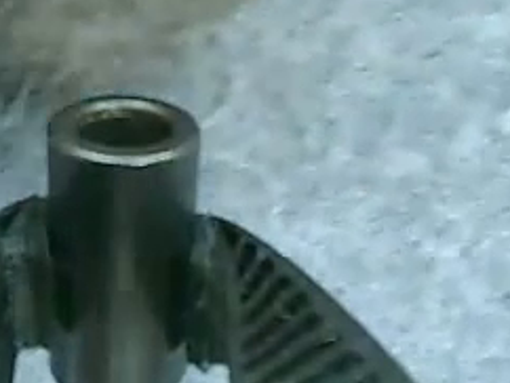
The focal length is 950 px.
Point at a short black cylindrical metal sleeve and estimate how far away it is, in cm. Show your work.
Position in the image: (121, 222)
Opposite edges: (50, 249), (191, 253)
Size in the image = √((191 − 50)² + (253 − 249)²) = 141 px
Actual size ≈ 1.7 cm
Depth = focal length × actual size / size in the image = 950 × 1.7 / 141 = 11.5 cm
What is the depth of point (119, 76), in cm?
19.1
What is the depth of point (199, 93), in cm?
19.0
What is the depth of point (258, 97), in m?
0.189
